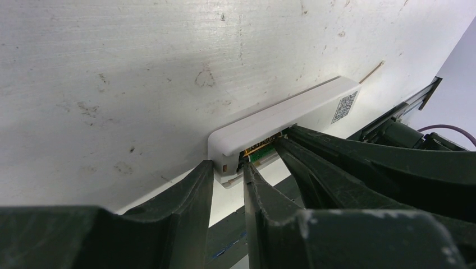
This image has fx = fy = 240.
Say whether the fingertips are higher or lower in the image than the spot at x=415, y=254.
higher
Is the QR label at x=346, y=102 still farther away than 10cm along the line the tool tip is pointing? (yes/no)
no
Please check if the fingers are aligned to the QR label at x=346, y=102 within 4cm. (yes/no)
no
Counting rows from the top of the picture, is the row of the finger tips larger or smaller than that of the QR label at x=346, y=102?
larger
